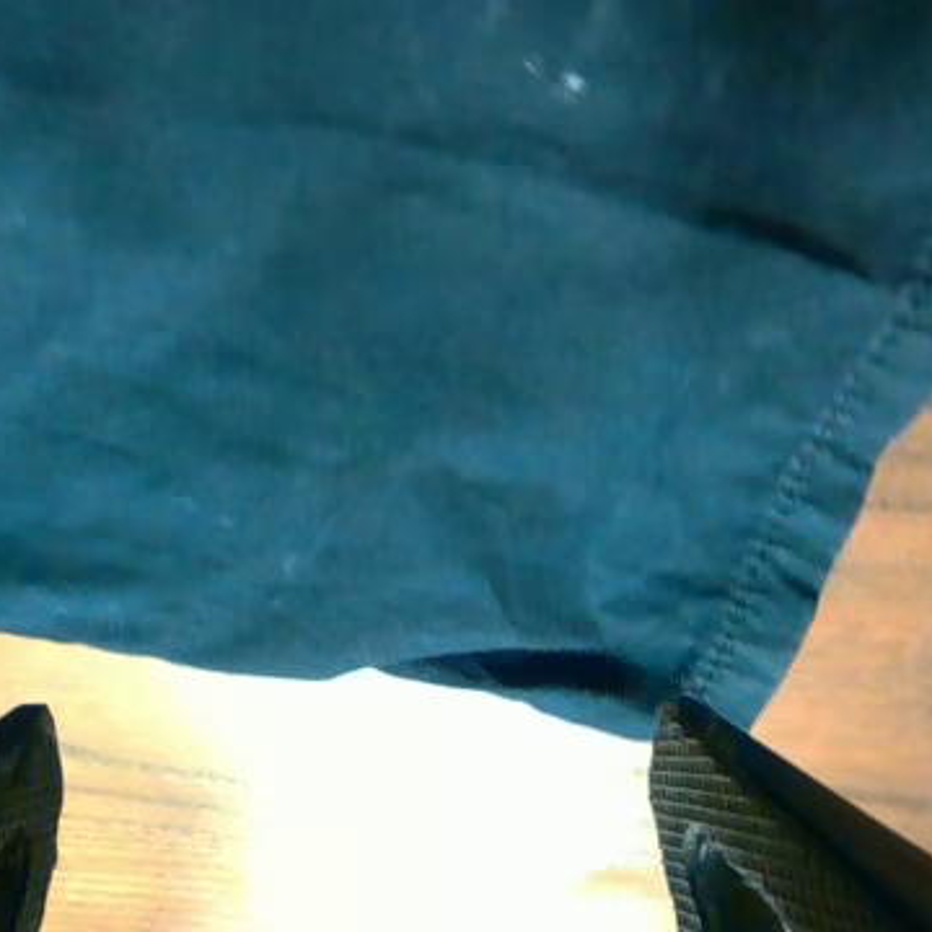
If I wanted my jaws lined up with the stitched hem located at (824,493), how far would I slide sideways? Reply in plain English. The lateral shift required before the jaws line up with the stitched hem located at (824,493) is 3.0 inches right.
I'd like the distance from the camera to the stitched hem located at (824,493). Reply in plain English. From the viewpoint of this photo, the stitched hem located at (824,493) is 5.4 inches away.
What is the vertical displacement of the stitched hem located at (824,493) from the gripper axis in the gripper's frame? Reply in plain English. Relative to where the jaws point in the wrist view, the stitched hem located at (824,493) is 0.4 inches up.
